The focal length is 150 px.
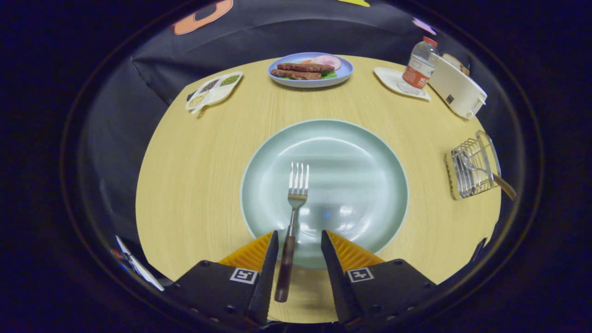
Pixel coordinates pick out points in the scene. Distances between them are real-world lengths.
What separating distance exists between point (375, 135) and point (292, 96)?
0.615 feet

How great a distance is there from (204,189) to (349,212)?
0.753 feet

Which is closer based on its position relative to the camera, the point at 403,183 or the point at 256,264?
the point at 256,264

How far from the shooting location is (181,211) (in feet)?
0.658

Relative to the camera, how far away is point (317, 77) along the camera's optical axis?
0.248 meters

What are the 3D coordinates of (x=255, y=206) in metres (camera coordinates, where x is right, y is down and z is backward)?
(-0.057, 0.054, -0.181)

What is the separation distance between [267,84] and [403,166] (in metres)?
0.351

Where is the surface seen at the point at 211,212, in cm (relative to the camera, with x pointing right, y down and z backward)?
(-14.0, 7.9, -19.6)

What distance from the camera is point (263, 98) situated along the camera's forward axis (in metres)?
0.276

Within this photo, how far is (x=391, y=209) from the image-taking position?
0.162m

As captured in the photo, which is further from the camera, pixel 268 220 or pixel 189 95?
pixel 189 95

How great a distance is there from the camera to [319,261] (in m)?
0.140

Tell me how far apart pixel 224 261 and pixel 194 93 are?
492 mm

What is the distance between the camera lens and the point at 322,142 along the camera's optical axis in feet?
0.689

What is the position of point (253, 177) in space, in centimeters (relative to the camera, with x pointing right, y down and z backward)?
(-6.1, 1.2, -18.9)

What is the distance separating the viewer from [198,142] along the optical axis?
0.830ft

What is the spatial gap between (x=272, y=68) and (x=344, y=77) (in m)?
0.184

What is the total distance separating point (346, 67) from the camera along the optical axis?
28.0 cm

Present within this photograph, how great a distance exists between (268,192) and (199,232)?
156 millimetres

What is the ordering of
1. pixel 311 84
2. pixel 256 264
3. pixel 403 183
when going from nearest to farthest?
pixel 256 264, pixel 403 183, pixel 311 84

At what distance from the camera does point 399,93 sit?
254 mm

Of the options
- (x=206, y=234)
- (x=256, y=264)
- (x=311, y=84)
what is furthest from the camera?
(x=311, y=84)

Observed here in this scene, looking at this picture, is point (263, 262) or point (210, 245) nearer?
point (263, 262)
